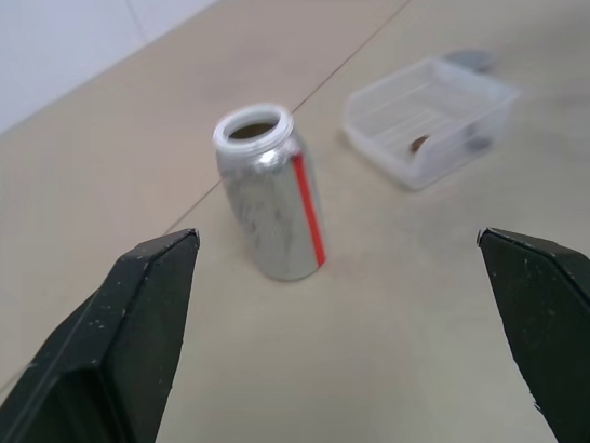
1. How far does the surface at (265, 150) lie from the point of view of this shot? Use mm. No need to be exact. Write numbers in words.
two hundred twenty-three millimetres
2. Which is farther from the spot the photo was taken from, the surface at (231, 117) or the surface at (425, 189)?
the surface at (425, 189)
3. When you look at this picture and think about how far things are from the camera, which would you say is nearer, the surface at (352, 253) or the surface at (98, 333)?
the surface at (98, 333)
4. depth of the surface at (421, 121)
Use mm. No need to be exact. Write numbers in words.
three hundred sixty-five millimetres
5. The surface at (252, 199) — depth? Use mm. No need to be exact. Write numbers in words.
two hundred thirty-eight millimetres
